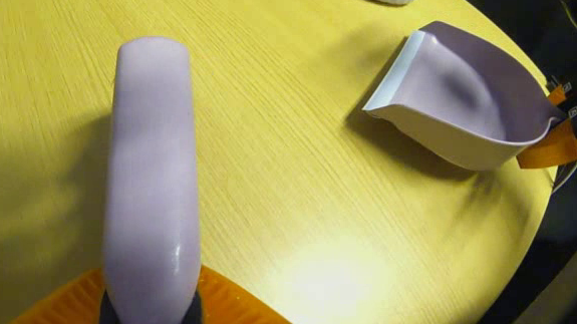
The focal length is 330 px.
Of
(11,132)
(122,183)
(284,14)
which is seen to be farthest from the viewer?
(284,14)

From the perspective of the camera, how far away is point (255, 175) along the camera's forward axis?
8.97 inches

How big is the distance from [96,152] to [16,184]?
6.6cm

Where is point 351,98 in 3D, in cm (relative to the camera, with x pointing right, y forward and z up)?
(6.2, 29.2, 6.2)

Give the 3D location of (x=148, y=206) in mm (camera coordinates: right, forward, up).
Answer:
(-47, 103, -18)

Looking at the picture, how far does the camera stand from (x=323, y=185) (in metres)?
0.24

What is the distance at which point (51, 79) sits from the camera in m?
0.20

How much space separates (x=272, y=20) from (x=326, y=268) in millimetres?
272

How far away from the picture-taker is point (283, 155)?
242 millimetres

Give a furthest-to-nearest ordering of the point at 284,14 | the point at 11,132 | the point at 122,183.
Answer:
the point at 284,14 → the point at 11,132 → the point at 122,183

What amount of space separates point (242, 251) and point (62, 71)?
22.0 centimetres

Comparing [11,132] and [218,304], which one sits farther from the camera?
[11,132]

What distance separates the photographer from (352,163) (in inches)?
10.25

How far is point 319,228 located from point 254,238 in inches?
1.91

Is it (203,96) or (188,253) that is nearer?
(188,253)

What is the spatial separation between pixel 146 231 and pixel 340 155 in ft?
0.61

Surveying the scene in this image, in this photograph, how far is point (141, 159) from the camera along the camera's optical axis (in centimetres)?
10.9

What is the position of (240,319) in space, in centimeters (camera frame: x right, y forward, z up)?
(-1.1, 10.3, -6.3)

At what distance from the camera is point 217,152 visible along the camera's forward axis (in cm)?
22.5

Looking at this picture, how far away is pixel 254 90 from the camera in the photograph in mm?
262

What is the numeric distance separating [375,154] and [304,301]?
141mm

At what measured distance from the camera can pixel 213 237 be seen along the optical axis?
0.20m

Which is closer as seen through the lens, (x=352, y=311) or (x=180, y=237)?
(x=180, y=237)
